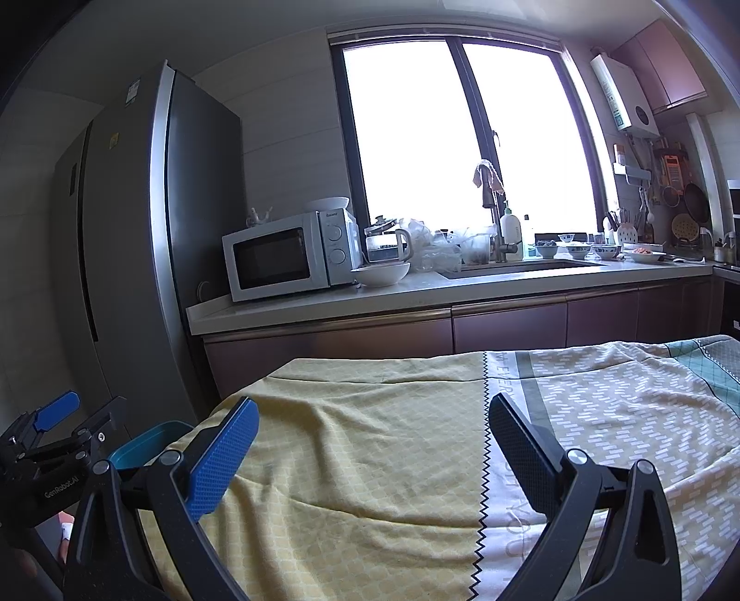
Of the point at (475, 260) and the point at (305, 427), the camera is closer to the point at (305, 427).
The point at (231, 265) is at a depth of 901 millimetres.
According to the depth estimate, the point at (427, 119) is 1159 millimetres from the camera.
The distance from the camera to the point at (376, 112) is 1166 millimetres.
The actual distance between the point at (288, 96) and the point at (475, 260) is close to 1219 millimetres.
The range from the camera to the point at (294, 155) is 1135 millimetres.
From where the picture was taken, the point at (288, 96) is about 1051 millimetres away.
